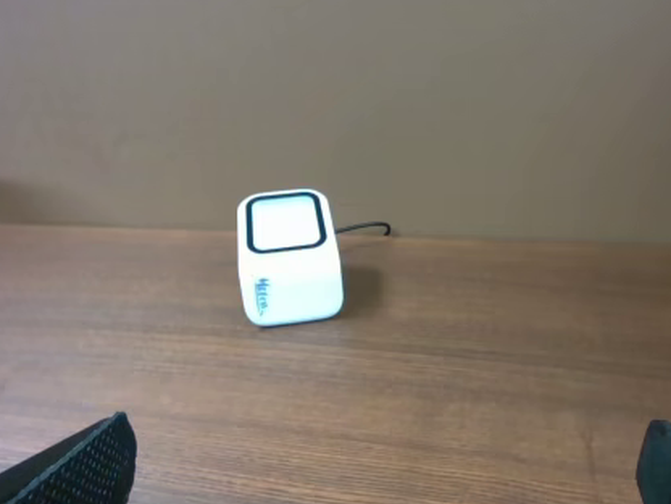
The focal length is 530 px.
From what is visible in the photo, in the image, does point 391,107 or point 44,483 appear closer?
point 44,483

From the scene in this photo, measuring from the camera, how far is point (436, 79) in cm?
54.0

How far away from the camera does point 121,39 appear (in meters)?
0.612

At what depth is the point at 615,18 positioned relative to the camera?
0.469 m

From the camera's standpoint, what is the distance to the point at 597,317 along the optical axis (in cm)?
43.6

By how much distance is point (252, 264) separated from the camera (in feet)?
1.508

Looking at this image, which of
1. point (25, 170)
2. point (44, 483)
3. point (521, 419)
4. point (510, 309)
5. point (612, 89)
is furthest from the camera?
point (25, 170)

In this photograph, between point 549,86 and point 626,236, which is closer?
point 549,86

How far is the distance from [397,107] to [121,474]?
51.9 centimetres

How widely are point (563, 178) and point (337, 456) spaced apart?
39.2 cm

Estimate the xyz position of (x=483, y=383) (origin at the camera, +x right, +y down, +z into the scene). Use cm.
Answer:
(10.9, 9.6, 37.5)

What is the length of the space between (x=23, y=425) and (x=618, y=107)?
584mm

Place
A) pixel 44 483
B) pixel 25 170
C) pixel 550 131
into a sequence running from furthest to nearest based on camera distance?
pixel 25 170, pixel 550 131, pixel 44 483

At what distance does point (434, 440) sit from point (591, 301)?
0.738 feet

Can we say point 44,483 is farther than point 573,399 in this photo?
No

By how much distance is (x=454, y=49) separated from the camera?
52.1cm

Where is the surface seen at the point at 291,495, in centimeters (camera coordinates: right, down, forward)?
(-2.5, 14.1, 30.8)

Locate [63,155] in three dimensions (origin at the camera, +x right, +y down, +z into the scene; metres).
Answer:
(-0.347, -0.124, 0.707)

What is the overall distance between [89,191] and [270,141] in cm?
27.2

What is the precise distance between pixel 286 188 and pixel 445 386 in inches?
13.75

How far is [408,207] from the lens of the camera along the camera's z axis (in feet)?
2.019

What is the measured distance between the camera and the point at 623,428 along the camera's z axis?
1.054 ft

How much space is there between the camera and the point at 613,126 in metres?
0.512
